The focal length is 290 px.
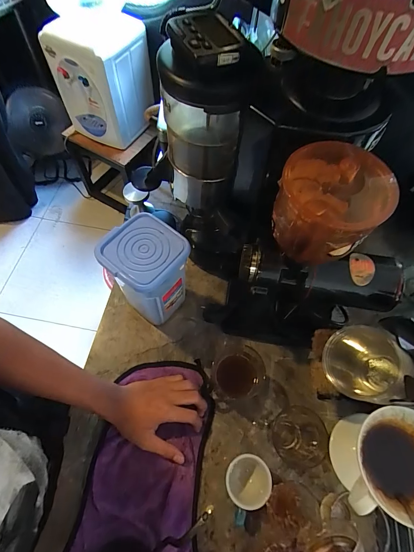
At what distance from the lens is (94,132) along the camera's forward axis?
4.416 ft

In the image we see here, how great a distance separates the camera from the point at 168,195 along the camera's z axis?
0.695 meters

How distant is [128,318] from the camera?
0.559 meters

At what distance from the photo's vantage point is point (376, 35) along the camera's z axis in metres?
0.225

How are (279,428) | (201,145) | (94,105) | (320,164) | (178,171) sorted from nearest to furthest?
(320,164), (201,145), (178,171), (279,428), (94,105)

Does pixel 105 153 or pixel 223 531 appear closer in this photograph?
pixel 223 531

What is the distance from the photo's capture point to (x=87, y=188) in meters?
1.805

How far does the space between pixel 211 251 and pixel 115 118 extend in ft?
3.349

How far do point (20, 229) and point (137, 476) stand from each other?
67.43 inches

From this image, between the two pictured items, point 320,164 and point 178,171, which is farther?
point 178,171

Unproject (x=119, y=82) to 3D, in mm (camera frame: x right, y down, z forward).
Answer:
(-331, -731, 1111)

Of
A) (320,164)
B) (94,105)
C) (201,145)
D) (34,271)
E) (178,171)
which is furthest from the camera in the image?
(34,271)

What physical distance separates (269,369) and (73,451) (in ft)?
1.123

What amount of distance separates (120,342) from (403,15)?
54.3cm

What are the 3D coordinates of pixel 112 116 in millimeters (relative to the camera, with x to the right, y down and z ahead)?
(-406, -685, 1257)

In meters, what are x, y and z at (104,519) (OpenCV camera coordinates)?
(-0.144, 0.342, 0.414)

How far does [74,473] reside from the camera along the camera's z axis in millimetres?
448

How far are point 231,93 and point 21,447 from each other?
0.455 metres

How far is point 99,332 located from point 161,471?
0.253 metres

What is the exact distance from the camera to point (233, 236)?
1.604 ft

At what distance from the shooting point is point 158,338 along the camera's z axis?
0.546 metres

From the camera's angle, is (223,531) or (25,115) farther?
(25,115)

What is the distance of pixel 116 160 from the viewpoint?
1.429 meters
